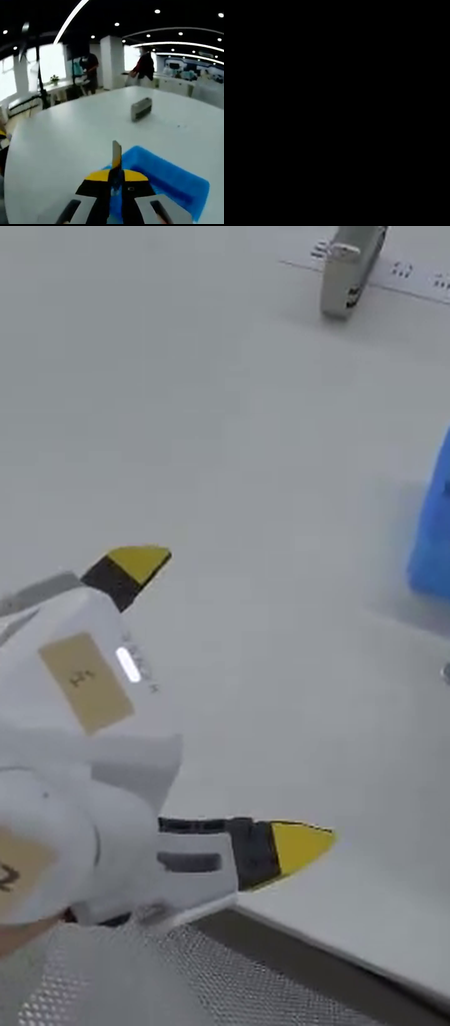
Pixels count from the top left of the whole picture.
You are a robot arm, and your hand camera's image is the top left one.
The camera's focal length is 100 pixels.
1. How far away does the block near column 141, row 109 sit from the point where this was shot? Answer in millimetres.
389 mm
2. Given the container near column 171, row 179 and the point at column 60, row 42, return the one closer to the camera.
the container near column 171, row 179
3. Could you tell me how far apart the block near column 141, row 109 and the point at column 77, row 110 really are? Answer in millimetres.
345 mm
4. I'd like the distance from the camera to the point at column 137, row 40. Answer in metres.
3.785 m
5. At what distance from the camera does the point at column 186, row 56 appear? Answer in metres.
3.926 m
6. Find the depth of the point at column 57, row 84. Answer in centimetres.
244.6 cm
